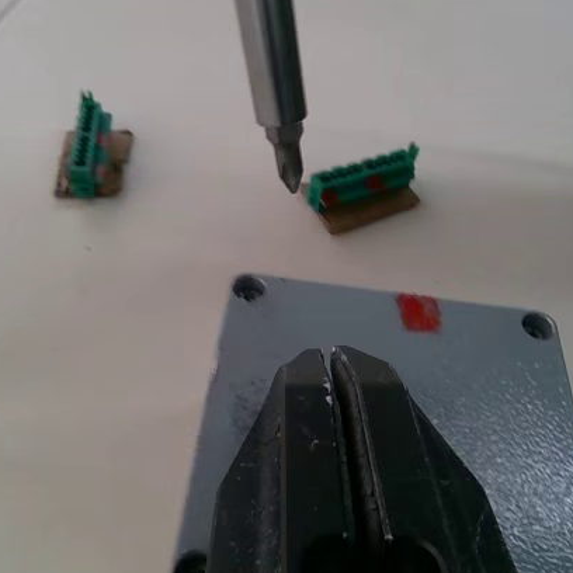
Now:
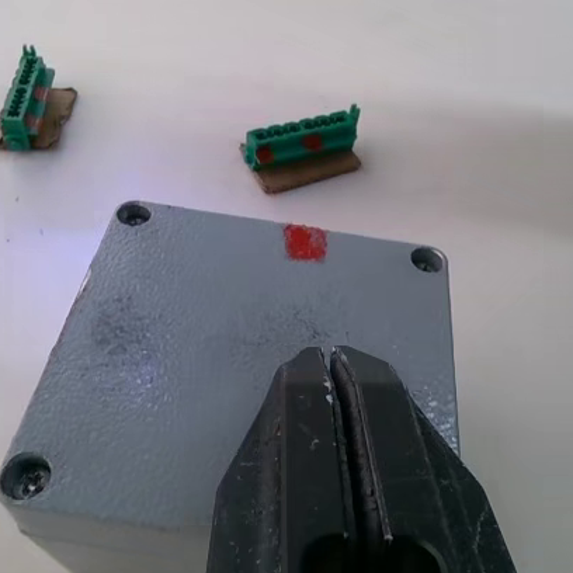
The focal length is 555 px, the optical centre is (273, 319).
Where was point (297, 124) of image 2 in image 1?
[359, 165]
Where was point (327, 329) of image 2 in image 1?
[455, 404]
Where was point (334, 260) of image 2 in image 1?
[450, 330]
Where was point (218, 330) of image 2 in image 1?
hidden
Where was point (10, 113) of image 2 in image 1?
[77, 162]
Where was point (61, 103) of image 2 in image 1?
[119, 146]
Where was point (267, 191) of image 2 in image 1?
[332, 232]
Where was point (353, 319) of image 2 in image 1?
[482, 396]
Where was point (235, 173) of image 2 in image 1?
[300, 215]
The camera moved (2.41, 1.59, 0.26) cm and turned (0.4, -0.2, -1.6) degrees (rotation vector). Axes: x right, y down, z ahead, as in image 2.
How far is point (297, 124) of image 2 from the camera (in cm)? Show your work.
In image 1: (359, 165)
Lens distortion: small
Without the rotation = (359, 165) rotated by (-0.4, 0.2, 1.6) degrees = (365, 172)
Disparity in x = 365 - 297 = 68 px
Pixels from centre = 365 - 273 = 92 px
Depth = (focal length * move right - pixels from centre * move ahead) / disparity = (555 * 2.41 - 92 * 0.26) / 68 = (1337.55 - 23.92) / 68 = 1313.63 / 68 = 19.3 cm
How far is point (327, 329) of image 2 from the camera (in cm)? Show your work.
In image 1: (455, 404)
Lens distortion: small
Without the rotation = (455, 404) rotated by (-0.4, 0.2, 1.6) degrees = (455, 413)
Disparity in x = 455 - 327 = 128 px
Pixels from centre = 455 - 273 = 182 px
Depth = (focal length * move right - pixels from centre * move ahead) / disparity = (555 * 2.41 - 182 * 0.26) / 128 = (1337.55 - 47.32) / 128 = 1290.23 / 128 = 10.1 cm
